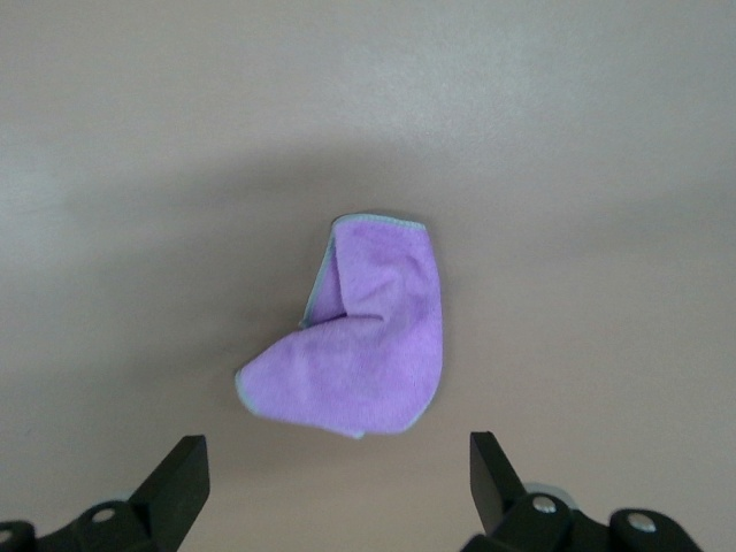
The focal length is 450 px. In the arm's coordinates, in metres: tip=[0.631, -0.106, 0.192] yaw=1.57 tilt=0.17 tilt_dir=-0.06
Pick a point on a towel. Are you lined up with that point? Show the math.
Towel: at (357, 374)
Where the gripper would land: (356, 289)
Error right in the picture: about 0.000 m
Error up in the picture: about -0.069 m
Picture right, in the arm's axes = (cos(yaw), sin(yaw)) = (cos(1.57), sin(1.57)) = (0.001, 1.000)
Picture up, in the arm's axes = (-sin(yaw), cos(yaw)) = (-1.000, 0.001)
Move = error right * picture right + error up * picture up = 0.000 * (0.001, 1.000) + (-0.069) * (-1.000, 0.001) = (0.069, 0.000) m
Target = tip + move = (0.631, -0.106) + (0.069, 0.000) = (0.700, -0.106) m
Length of the move = sqrt(0.069^2 + 0.000^2) = 0.069 m
Lined up (within 0.02 m)? 0.069 >= 0.02, so no
